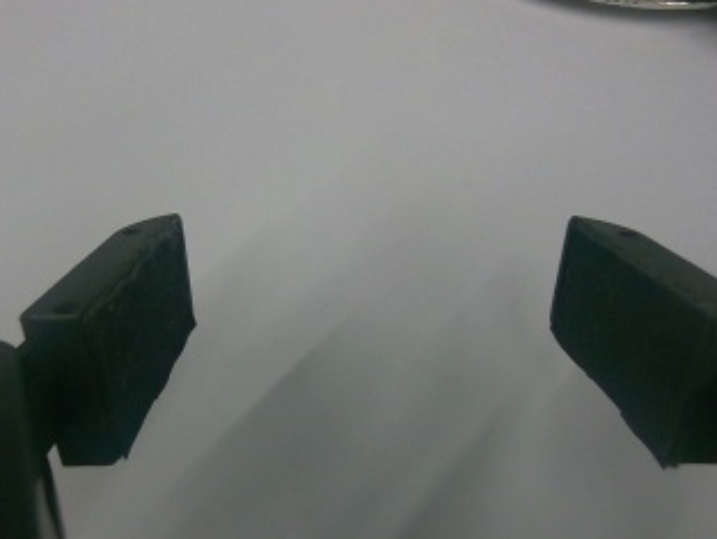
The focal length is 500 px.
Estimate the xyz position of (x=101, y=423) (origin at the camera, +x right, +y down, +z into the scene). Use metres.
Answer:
(-0.038, 0.023, 0.071)

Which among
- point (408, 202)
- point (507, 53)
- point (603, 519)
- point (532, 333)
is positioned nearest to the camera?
point (603, 519)

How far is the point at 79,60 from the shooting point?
0.192 metres

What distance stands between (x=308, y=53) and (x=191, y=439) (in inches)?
5.63

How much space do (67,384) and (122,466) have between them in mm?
54

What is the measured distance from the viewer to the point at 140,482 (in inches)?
4.35

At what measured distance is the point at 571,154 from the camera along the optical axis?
156 millimetres

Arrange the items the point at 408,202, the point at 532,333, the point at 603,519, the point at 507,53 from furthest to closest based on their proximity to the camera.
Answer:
the point at 507,53 > the point at 408,202 > the point at 532,333 > the point at 603,519

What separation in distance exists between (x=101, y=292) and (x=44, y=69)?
0.547 feet

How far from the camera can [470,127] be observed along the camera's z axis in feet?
0.538

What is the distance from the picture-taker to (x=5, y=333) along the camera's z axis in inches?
5.15

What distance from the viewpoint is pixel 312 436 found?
0.114 m

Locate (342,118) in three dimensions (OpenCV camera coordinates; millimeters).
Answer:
(-6, -51, 169)

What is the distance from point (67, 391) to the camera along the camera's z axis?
2.74 inches

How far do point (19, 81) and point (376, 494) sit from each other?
19.9 centimetres

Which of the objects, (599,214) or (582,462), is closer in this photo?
(582,462)

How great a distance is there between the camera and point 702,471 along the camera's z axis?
0.108 m

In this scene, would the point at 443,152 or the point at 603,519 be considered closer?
the point at 603,519

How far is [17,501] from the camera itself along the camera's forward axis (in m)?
0.047

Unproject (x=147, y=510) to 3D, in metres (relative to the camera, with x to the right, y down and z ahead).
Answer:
(-0.046, 0.053, 0.107)

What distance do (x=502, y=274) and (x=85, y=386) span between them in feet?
0.336

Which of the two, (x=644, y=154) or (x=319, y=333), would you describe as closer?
(x=319, y=333)

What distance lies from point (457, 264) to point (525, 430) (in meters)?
0.046
